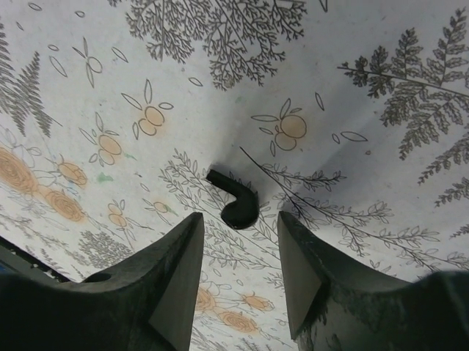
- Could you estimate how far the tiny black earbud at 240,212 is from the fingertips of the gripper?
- 0.006 metres.
